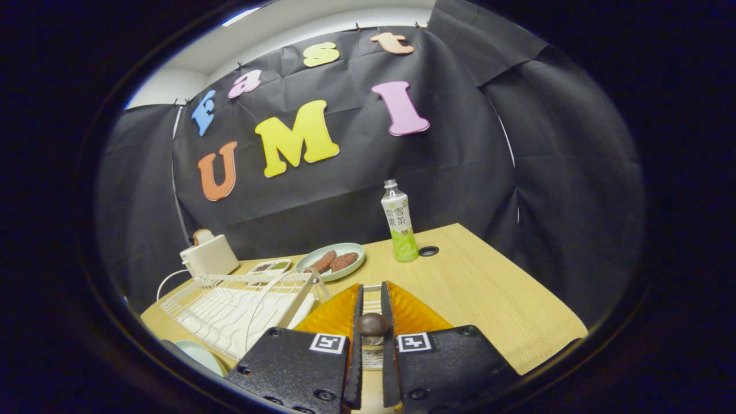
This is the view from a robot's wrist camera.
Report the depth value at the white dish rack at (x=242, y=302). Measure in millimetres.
301 mm.
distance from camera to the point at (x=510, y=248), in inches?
27.7 in.
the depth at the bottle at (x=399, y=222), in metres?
0.392 m.
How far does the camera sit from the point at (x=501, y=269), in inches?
10.4 in.
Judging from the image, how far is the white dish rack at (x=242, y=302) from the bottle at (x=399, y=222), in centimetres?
43.7 cm.
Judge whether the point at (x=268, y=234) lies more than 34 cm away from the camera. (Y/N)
Y.
